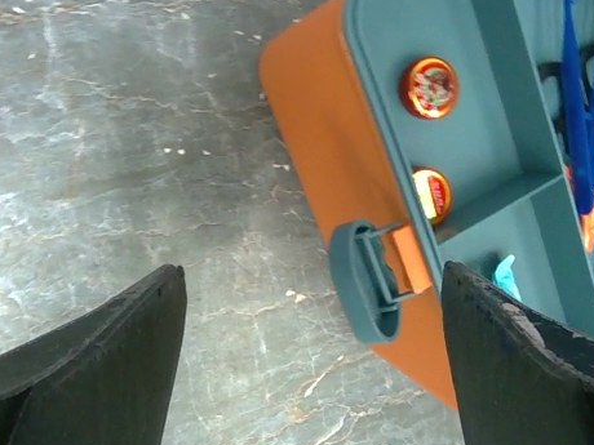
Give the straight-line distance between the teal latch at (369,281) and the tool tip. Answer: The fingertips are 2.8 in from the teal latch at (369,281).
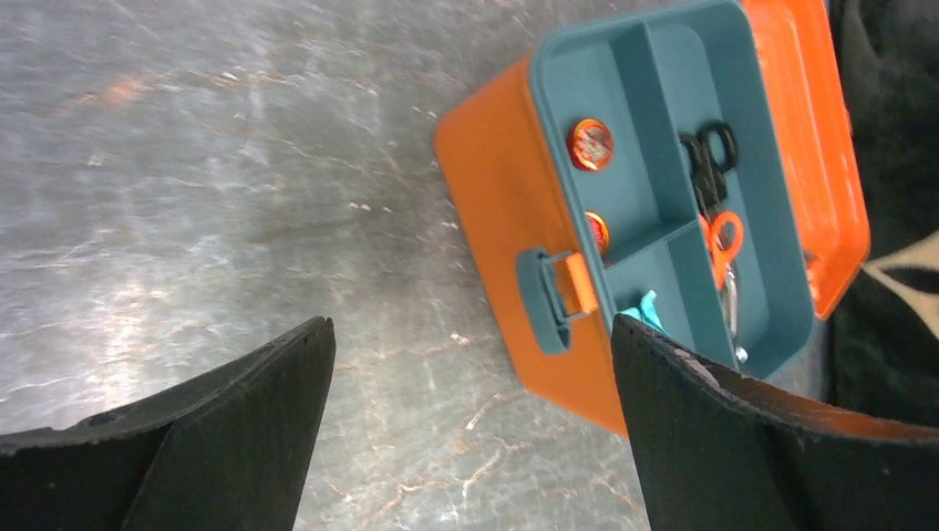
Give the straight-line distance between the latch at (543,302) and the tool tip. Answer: The fingertips are 2.5 in from the latch at (543,302).
